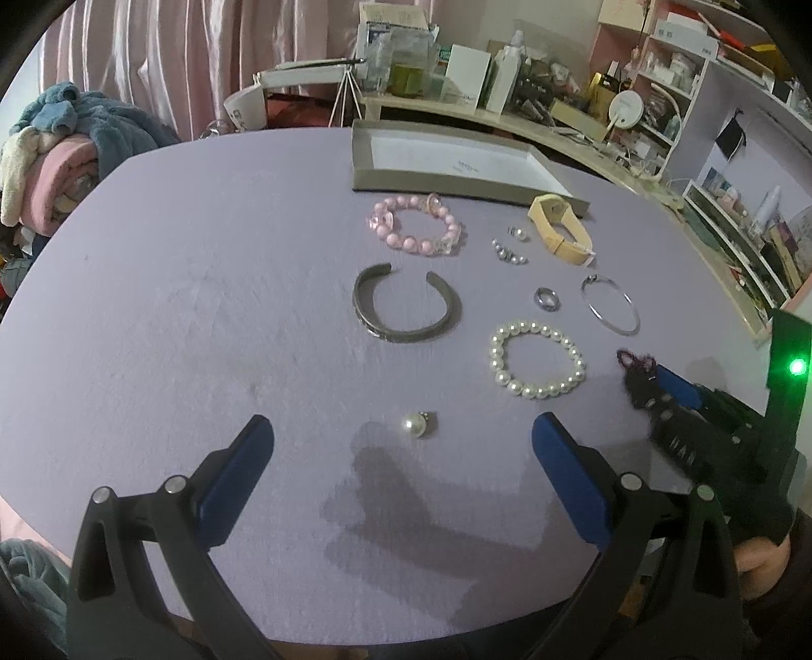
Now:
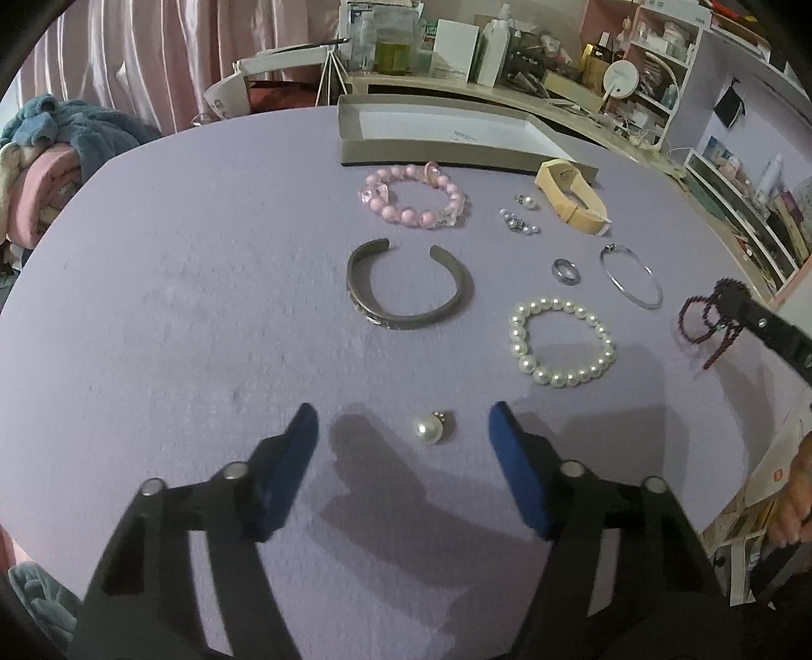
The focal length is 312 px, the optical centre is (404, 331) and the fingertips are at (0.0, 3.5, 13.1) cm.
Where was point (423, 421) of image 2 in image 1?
[410, 418]
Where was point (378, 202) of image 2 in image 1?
[383, 229]
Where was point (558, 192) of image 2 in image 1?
[547, 225]
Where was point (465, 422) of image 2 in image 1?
[446, 423]
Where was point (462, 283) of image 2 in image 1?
[452, 305]
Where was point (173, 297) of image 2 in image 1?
[197, 299]
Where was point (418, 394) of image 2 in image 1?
[408, 397]
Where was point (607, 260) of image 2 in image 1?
[588, 290]
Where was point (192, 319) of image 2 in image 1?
[214, 320]
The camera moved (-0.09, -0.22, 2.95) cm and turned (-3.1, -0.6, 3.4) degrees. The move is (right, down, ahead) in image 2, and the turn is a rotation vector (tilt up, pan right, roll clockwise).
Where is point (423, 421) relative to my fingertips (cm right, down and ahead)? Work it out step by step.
In image 1: (410, 418)
Lens distortion: small
With the camera's turn undone = (410, 418) rotated by (3.1, 0.6, -3.4) degrees = (418, 399)
Parallax in y = 399 - 421 = -22 px
Pixels from centre = 399 - 331 = 68 px
Depth = (focal length * move down - pixels from centre * move ahead) / parallax = (312 * (-0.22) - 68 * 2.95) / (-22) = (-68.64 - 200.6) / (-22) = -269.24 / (-22) = 12.2 cm
Right of the camera = (x - centre x) * depth / focal length = (423 - 404) * 12.2 / 312 = 0.7 cm
Down from the camera = (y - centre y) * depth / focal length = (421 - 331) * 12.2 / 312 = 3.5 cm
Offset = (right, down, depth) - fingertips = (0.7, 3.5, 12.2) - (0.0, 3.5, 13.1) = (0.7, 0.0, -0.9) cm
Is that point where the fingertips would close? yes
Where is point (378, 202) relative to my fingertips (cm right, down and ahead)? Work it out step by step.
In image 1: (383, 229)
Lens distortion: small
With the camera's turn undone = (383, 229) rotated by (3.1, 0.6, -3.4) degrees = (379, 211)
Parallax in y = 211 - 202 = 9 px, too small to triangulate
Depth ~ 21.0 cm
Right of the camera ~ -1.9 cm
Down from the camera ~ -9.3 cm
Offset = (right, down, depth) - fingertips = (-1.9, -9.3, 21.0) - (0.0, 3.5, 13.1) = (-1.9, -12.8, 7.9) cm
Is that point where the fingertips would close? no
